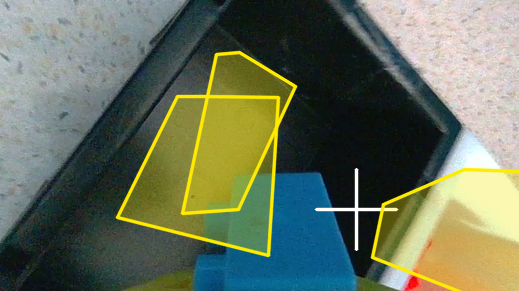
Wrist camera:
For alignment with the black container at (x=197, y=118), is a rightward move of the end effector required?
No.
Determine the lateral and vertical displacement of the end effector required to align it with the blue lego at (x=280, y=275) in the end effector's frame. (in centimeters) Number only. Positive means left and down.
(-0.2, -3.1)
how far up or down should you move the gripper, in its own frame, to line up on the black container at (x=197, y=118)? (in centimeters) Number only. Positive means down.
-0.7
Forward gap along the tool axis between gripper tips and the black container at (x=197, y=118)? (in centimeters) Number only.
10.0
